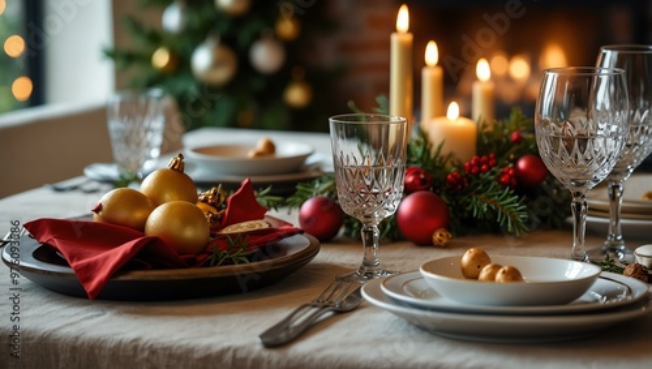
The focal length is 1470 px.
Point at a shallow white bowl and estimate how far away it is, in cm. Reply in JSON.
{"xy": [514, 292], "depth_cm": 134.9}
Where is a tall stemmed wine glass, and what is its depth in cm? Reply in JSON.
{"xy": [580, 132], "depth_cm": 154.3}
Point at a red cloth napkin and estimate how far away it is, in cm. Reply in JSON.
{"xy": [142, 249], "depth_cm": 150.2}
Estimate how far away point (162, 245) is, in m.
1.486
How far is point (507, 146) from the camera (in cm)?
190.8
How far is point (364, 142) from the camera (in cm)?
152.0
